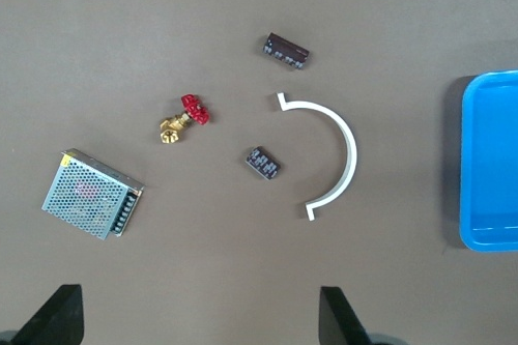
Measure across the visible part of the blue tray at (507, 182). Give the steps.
Physical size ≈ 26.1 cm
Edges: (507, 72), (507, 250)
Size in pixels = 250 − 72 = 178 px
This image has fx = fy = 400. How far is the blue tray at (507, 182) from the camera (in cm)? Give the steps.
Depth = focal length × physical size ÷ size in pixels = 400 × 26.1 ÷ 178 = 58.7 cm
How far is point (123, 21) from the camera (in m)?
0.595
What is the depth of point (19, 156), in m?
0.645
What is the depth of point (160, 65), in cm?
60.4
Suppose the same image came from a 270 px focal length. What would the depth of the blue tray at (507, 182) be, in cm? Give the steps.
Depth = focal length × physical size ÷ size in pixels = 270 × 26.1 ÷ 178 = 39.6 cm
